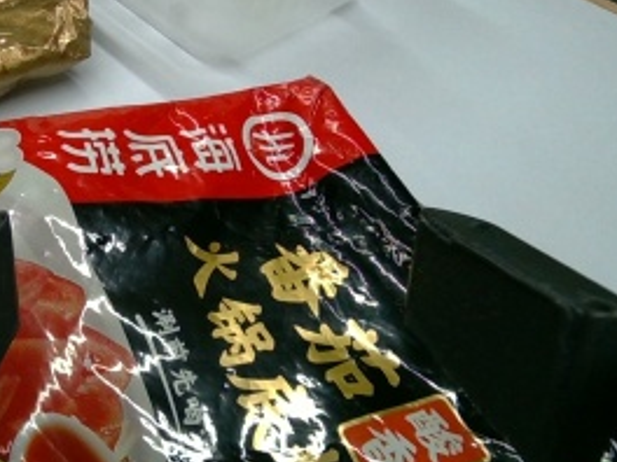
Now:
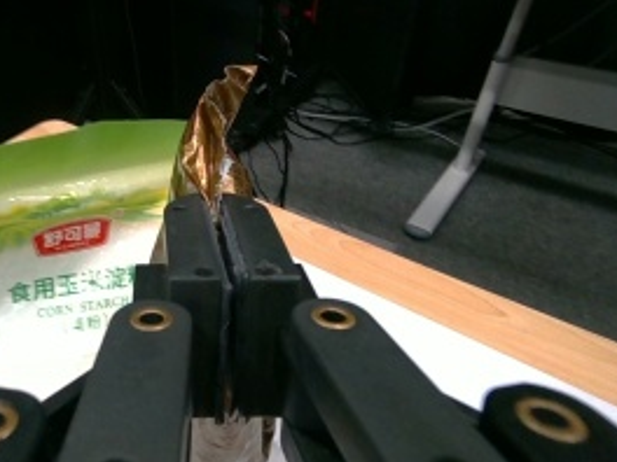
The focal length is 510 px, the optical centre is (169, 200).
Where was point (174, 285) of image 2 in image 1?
on the gripper
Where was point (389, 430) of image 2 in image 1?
on the gripper
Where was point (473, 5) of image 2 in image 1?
out of view
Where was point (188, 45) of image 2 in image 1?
out of view
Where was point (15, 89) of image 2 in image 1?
out of view
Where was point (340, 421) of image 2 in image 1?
on the gripper
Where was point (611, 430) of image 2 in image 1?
on the gripper
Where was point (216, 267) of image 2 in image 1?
on the gripper
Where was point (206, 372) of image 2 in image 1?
on the gripper
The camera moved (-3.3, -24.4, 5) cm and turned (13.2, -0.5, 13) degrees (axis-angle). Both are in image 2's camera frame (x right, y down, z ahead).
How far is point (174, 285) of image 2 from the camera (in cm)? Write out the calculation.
Same point in image 1: it moves with the camera, so can't triangulate
Depth by eye ≈ 7.7 cm
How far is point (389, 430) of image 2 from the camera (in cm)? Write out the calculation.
Same point in image 1: it moves with the camera, so can't triangulate
Depth by eye ≈ 5.0 cm
